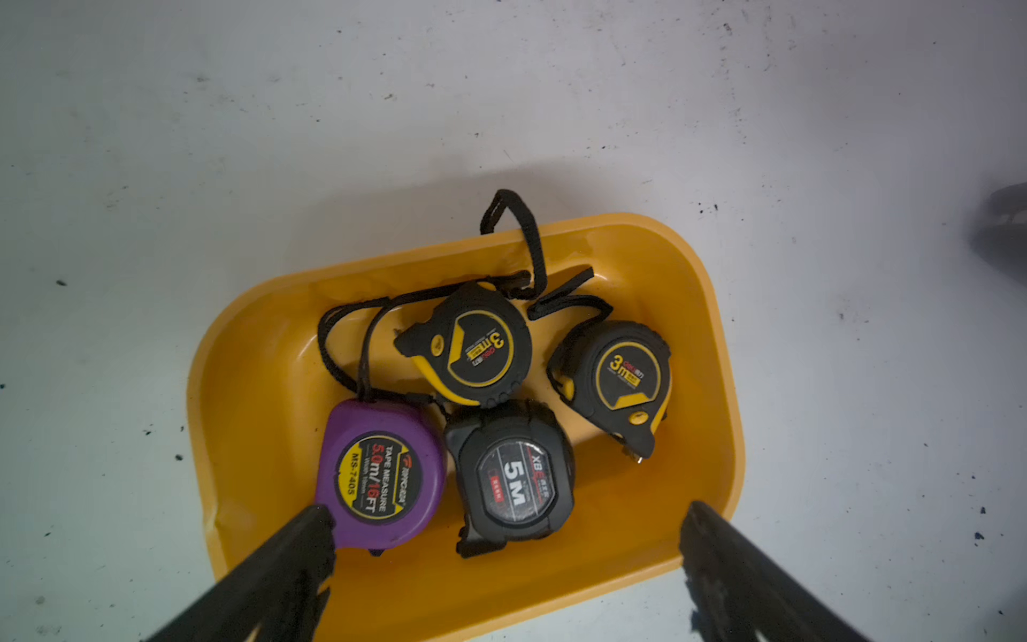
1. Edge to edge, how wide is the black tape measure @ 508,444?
About 6.2 cm
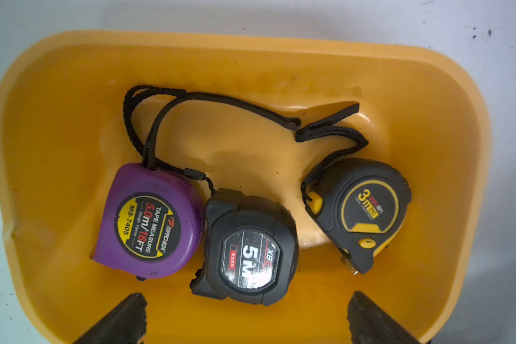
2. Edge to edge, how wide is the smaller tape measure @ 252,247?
About 6.0 cm
